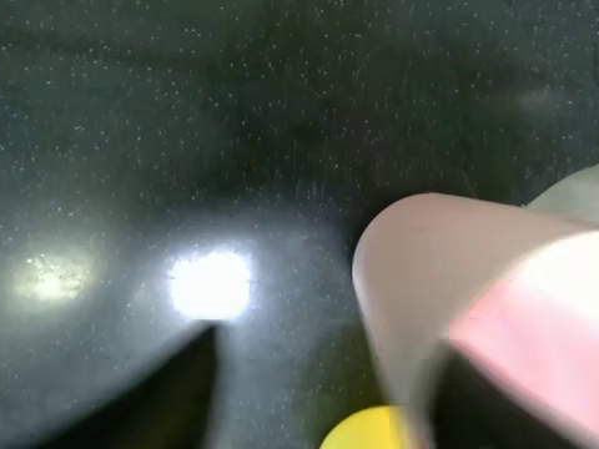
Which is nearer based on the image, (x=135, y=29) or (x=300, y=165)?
(x=135, y=29)

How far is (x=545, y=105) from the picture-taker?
18.3cm

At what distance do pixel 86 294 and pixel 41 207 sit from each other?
0.034 metres

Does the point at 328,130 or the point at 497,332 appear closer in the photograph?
the point at 497,332

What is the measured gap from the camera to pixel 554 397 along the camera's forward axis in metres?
0.114

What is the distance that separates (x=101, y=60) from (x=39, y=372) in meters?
0.113

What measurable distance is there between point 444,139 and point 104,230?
13.9 cm

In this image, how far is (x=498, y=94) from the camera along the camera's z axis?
17.4cm

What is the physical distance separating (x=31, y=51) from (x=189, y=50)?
0.047m

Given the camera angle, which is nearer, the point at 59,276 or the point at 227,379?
the point at 59,276

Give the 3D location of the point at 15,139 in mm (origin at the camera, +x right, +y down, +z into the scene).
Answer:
(-90, -27, 128)

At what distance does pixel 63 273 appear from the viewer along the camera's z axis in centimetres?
14.2

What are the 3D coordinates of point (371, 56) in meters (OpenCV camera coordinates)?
(0.027, -0.064, 0.154)

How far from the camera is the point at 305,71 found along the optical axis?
0.148 meters

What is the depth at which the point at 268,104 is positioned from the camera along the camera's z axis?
147 millimetres

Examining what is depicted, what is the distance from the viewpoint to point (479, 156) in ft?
0.585

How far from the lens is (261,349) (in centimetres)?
17.1
